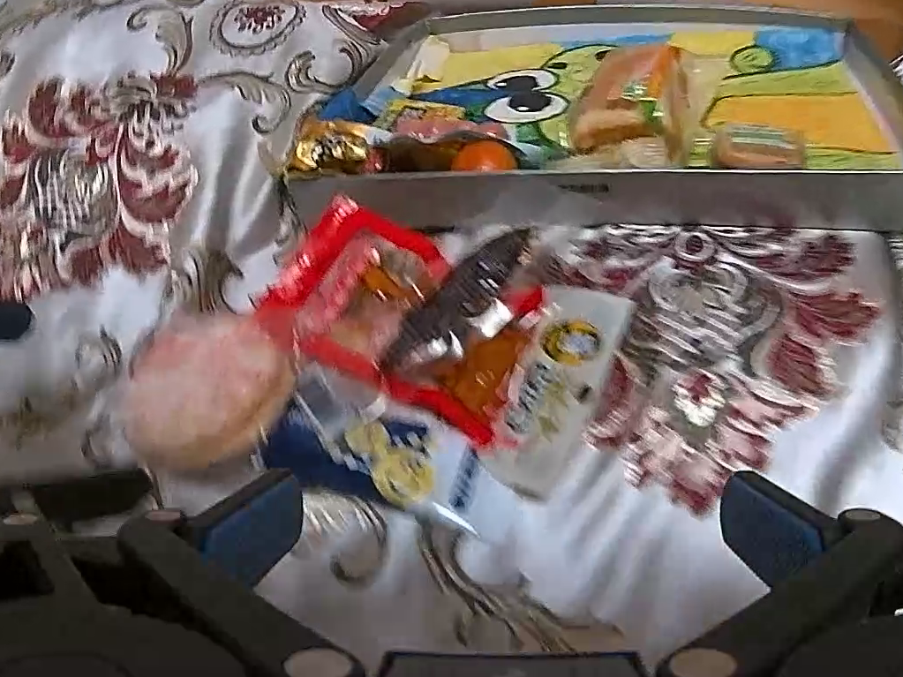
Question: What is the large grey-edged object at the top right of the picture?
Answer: A tray with a colourful picture inside

Question: So which is further, the red packet located at (373, 313) or the round pink cake located at (206, 394)? Reply in plain English.
Answer: I'd go with the red packet.

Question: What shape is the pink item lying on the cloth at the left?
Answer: It is round, like a thick disc.

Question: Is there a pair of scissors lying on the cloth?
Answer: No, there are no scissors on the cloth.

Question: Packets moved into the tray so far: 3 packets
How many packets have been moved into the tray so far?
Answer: 3 packets

Question: 1.9 cm wide hole, the white-and-yellow packet located at (557, 385) pass or not
Reply YES or NO.
Answer: NO.

